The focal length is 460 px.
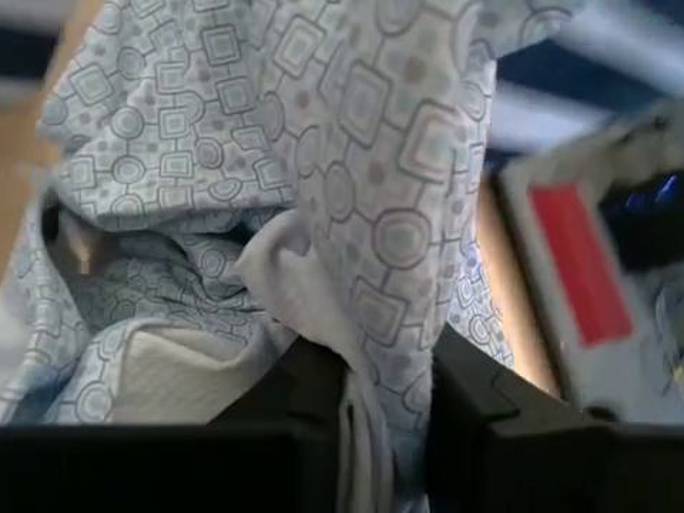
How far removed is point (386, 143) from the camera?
0.08 metres

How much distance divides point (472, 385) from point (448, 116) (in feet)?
0.14

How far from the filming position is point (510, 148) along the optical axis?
0.51 meters

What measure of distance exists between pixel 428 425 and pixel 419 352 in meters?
0.01

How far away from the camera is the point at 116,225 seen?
13.9cm

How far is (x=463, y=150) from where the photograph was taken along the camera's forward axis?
8.0cm

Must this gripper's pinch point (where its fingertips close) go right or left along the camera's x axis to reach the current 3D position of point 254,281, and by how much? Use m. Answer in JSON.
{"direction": "left", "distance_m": 0.027}

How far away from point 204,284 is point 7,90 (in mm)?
237

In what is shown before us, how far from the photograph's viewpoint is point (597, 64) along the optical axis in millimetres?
348

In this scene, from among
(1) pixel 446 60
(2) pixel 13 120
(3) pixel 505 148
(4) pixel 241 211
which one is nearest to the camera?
(1) pixel 446 60

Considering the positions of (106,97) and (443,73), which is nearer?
(443,73)

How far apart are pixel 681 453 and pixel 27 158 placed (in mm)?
358

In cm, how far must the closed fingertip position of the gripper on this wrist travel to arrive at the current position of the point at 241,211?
5.7

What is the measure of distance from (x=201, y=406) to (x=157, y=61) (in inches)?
4.23

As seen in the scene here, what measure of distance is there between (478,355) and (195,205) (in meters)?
0.09

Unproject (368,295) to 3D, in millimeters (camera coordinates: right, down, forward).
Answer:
(5, 7, 82)

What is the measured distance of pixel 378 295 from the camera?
81mm

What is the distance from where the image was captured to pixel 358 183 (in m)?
0.08

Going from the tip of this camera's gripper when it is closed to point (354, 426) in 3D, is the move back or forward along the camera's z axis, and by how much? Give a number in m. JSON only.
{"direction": "back", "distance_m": 0.030}

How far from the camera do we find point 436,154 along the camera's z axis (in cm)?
7.7

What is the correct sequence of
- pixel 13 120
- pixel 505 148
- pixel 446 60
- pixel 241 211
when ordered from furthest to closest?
pixel 505 148 → pixel 13 120 → pixel 241 211 → pixel 446 60

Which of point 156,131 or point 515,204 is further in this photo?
point 515,204

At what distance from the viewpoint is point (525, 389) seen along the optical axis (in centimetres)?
6.9

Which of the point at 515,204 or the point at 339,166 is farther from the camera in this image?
the point at 515,204

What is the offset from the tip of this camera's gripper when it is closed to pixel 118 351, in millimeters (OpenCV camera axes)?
(-67, 7, 12)

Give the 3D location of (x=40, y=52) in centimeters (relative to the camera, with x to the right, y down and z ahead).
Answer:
(-16.8, -11.4, 25.1)

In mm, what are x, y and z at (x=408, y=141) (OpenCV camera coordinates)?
(11, -19, 77)
